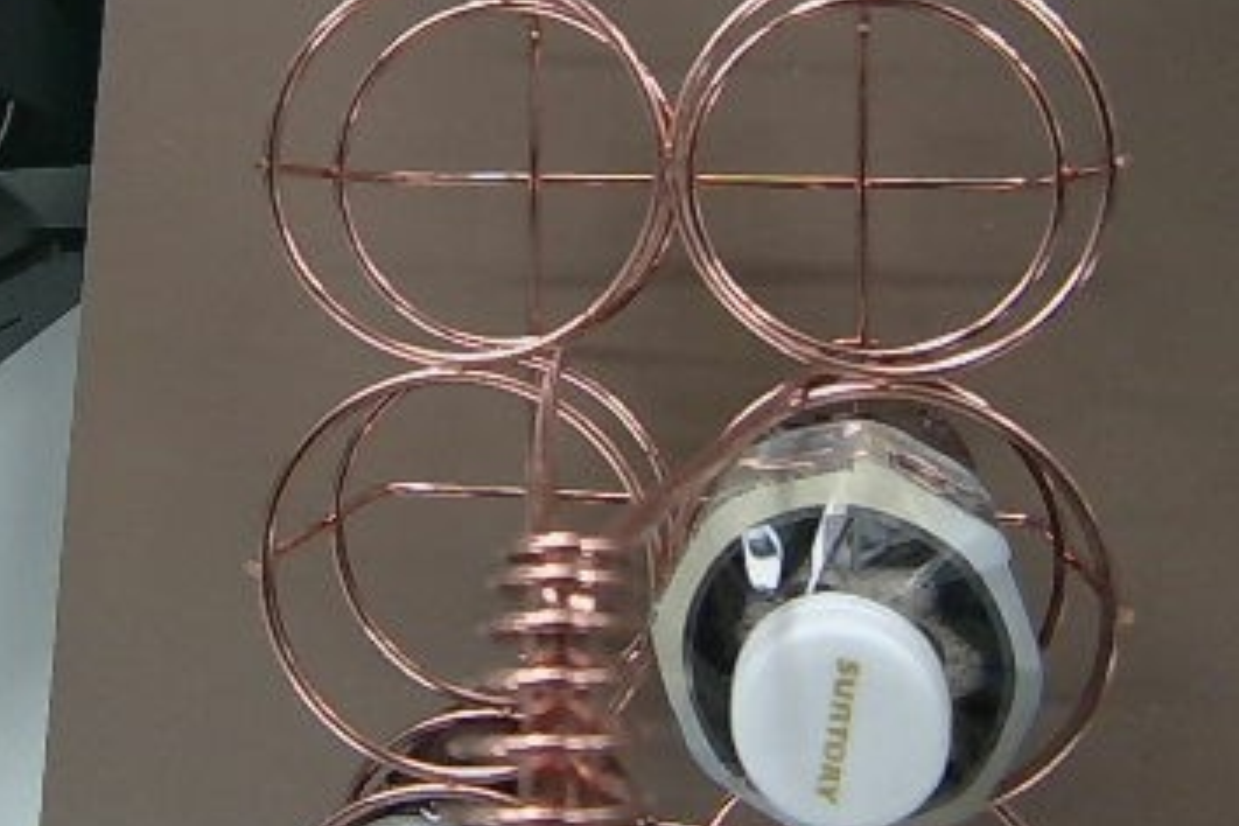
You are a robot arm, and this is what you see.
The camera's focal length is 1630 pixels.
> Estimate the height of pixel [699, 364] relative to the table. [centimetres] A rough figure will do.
0
